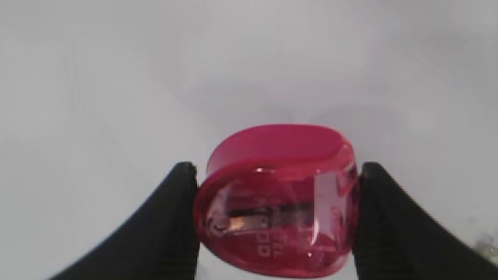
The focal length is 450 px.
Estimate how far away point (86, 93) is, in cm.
19.8
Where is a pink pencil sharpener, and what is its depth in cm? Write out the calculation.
Position in the image: (279, 213)
Edges: (272, 276), (280, 124)
Span in the image = sqrt((280 - 272)**2 + (276 - 124)**2) = 152 px
True span ~ 3.7 cm
Depth = focal length * true span / span in the image = 450 * 3.7 / 152 = 11.0 cm
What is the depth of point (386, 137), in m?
0.18
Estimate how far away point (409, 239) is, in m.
0.08
